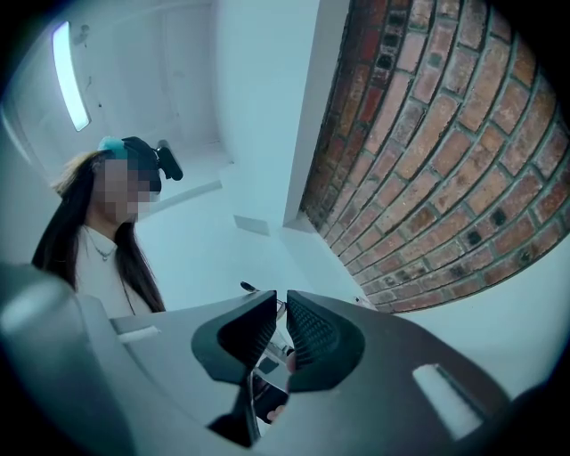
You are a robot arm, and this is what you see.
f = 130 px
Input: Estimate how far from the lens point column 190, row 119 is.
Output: 50.7 inches
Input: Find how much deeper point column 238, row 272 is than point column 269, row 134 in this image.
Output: 7.4 inches
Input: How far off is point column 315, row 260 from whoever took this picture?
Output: 26.1 inches
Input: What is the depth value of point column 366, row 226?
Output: 17.6 inches
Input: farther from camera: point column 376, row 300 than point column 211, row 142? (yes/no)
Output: no
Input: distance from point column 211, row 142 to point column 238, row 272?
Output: 72.6 inches
